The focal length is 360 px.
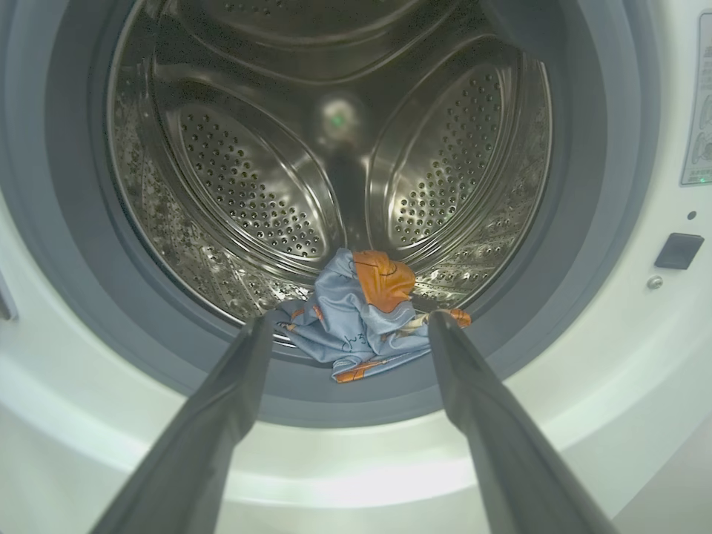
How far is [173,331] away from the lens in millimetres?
254

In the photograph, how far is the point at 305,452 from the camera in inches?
12.00

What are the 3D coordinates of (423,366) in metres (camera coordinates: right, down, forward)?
(0.052, 0.078, 0.280)

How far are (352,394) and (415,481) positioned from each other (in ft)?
0.34

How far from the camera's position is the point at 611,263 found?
0.22 metres

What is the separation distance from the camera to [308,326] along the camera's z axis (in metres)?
0.31

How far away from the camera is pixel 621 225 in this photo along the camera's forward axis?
7.96 inches

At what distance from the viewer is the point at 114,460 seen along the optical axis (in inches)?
10.23

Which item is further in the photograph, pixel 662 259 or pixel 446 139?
pixel 446 139

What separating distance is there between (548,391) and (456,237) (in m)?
0.35

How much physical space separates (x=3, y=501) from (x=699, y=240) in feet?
1.81

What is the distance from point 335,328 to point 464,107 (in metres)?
0.39

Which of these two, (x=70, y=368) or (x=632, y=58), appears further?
(x=70, y=368)

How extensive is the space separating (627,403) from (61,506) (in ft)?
1.51

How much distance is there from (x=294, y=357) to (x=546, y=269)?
19.8 cm

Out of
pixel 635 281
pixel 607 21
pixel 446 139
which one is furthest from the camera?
pixel 446 139

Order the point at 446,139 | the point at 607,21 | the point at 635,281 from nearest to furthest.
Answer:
the point at 607,21 → the point at 635,281 → the point at 446,139

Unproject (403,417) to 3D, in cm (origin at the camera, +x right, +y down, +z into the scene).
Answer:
(3.9, 12.7, 29.8)

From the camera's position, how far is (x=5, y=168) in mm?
174

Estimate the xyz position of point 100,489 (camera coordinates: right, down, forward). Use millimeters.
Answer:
(-204, 177, 274)

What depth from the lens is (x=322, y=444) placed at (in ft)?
1.00

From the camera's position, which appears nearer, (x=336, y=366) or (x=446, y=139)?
(x=336, y=366)

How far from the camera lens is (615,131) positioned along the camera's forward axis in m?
0.18
